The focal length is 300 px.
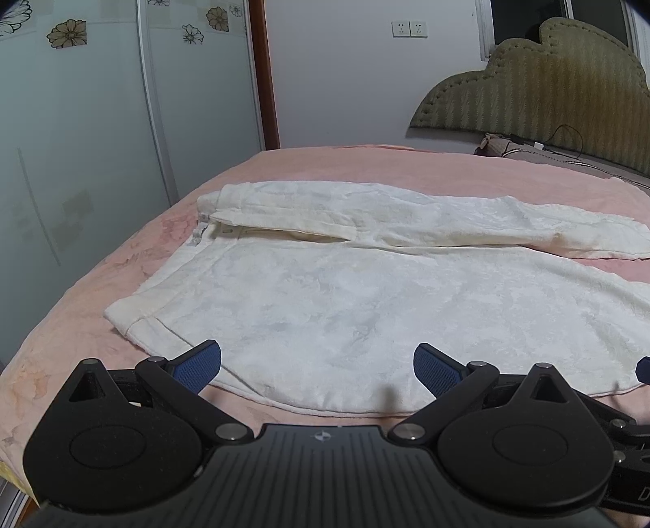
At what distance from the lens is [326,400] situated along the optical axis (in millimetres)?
173

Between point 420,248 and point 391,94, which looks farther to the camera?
point 391,94

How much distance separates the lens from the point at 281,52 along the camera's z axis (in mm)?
1306

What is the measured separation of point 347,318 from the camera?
0.780ft

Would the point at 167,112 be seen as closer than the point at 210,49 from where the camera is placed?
Yes

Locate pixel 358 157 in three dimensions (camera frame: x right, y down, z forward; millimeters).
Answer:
(90, -277, 681)

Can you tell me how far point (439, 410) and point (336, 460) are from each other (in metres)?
0.032

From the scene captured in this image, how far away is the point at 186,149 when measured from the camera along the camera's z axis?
3.198 feet

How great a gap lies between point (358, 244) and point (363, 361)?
0.155m

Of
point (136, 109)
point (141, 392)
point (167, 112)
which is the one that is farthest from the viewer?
point (167, 112)

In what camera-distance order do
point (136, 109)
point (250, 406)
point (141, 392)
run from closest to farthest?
point (141, 392) < point (250, 406) < point (136, 109)

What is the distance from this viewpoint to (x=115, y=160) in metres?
0.653

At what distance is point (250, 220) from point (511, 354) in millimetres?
302

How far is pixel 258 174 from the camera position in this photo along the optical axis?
0.605m

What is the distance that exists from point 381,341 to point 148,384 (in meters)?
0.169

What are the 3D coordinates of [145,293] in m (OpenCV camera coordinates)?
(-0.171, 0.020, 0.257)

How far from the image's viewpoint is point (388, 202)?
1.155 feet

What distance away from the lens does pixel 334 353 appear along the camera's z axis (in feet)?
0.676

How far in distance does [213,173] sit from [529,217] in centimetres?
117.2

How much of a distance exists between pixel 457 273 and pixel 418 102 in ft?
4.555

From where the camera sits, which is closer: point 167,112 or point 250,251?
point 250,251

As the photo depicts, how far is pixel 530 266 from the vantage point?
0.264 meters

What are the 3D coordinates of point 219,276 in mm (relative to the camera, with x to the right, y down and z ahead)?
(-104, 3, 295)
